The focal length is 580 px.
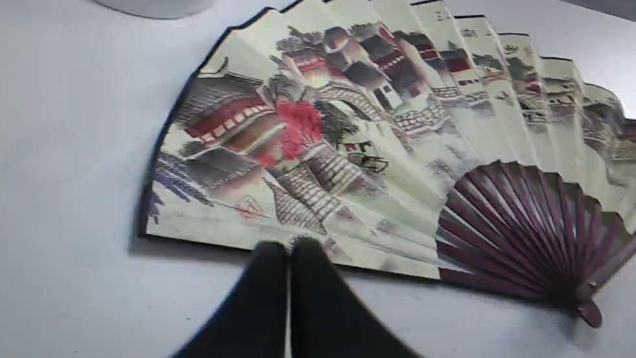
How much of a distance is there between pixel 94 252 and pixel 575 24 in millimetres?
655

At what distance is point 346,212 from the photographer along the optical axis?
0.386 meters

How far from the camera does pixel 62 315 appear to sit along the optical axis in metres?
0.271

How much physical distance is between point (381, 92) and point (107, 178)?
0.240 metres

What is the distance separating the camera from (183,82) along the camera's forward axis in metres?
0.385

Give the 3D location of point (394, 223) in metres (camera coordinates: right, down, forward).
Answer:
(0.051, 0.030, 0.401)

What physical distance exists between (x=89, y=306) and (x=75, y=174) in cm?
7.5

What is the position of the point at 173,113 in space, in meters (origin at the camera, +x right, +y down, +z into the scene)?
(-0.091, -0.041, 0.362)

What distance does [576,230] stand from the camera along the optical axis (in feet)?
1.526

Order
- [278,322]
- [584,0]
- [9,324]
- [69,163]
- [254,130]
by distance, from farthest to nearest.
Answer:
[584,0], [254,130], [69,163], [9,324], [278,322]

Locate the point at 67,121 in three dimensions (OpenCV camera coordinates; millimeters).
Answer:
(-144, -33, 326)

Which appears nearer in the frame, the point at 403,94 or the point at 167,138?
the point at 167,138

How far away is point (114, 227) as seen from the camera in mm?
306

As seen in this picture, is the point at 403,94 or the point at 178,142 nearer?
the point at 178,142

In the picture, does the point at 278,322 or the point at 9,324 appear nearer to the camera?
the point at 278,322

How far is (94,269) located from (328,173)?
0.540ft

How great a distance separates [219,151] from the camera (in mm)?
359

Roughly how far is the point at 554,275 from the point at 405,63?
0.208m

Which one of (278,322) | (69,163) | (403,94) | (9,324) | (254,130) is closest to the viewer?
(278,322)

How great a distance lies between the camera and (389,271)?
0.376 m

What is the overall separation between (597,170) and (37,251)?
0.458 meters

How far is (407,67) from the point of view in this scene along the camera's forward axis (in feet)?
1.666

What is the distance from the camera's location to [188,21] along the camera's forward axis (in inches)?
16.50
